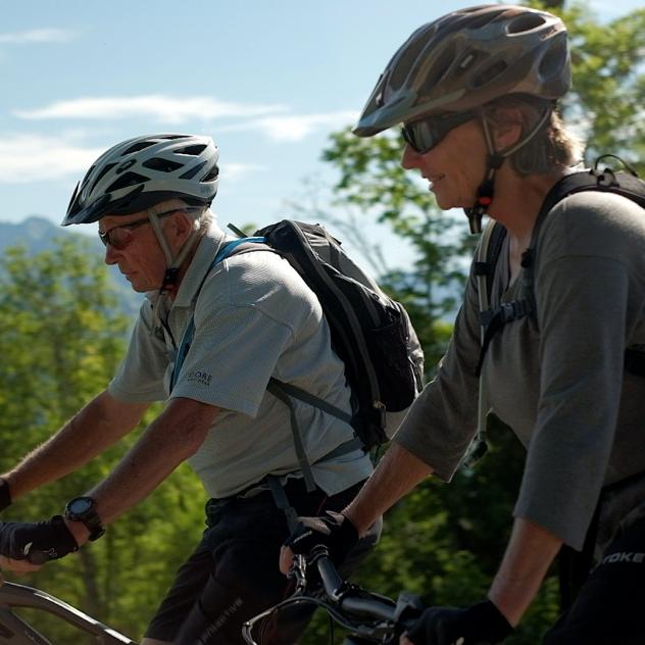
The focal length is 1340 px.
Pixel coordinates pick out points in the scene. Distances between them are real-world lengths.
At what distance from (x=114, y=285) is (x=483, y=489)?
616cm

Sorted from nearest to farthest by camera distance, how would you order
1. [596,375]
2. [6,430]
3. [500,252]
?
[596,375]
[500,252]
[6,430]

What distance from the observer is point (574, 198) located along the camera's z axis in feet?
8.41

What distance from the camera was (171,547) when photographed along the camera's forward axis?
1252cm

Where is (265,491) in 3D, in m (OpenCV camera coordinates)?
(-0.16, 0.49, 3.85)

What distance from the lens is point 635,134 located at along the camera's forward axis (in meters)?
12.7

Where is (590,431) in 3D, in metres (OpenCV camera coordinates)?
(0.47, 0.19, 2.37)

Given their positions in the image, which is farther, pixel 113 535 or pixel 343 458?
pixel 113 535

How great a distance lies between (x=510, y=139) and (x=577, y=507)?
2.72ft

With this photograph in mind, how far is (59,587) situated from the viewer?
43.5 ft

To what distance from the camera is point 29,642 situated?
393 centimetres

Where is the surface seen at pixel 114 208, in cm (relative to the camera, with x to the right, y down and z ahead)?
(-60, -33, 388)

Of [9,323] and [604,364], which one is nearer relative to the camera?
[604,364]

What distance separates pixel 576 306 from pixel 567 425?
0.22 metres

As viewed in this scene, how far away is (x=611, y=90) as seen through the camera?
12.9m

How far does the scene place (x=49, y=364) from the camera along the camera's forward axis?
49.9ft

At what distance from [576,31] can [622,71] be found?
0.60 m

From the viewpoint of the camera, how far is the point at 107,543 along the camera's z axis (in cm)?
1355

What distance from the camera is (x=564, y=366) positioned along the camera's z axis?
2410mm

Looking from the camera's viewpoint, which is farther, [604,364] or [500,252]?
[500,252]

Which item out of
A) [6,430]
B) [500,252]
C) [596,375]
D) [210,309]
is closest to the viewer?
[596,375]

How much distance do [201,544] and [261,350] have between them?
29.4 inches

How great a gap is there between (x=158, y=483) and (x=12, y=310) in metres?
12.3
